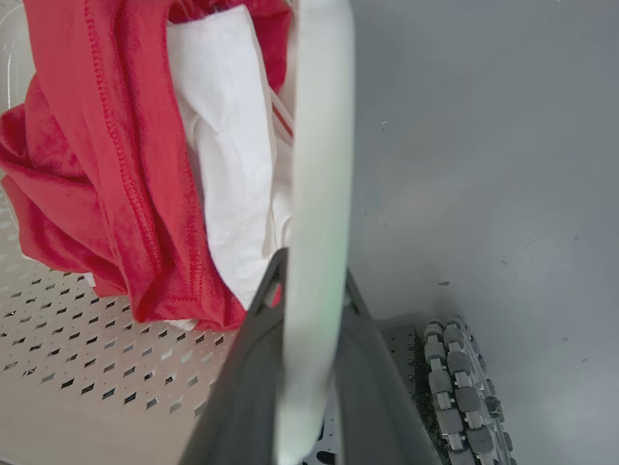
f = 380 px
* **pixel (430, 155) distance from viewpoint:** 319 millimetres
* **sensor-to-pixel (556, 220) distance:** 308 millimetres
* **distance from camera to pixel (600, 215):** 298 millimetres
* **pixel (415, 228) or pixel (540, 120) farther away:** pixel (415, 228)
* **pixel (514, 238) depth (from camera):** 320 millimetres
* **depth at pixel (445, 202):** 327 millimetres
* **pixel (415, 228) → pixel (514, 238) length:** 81 millimetres
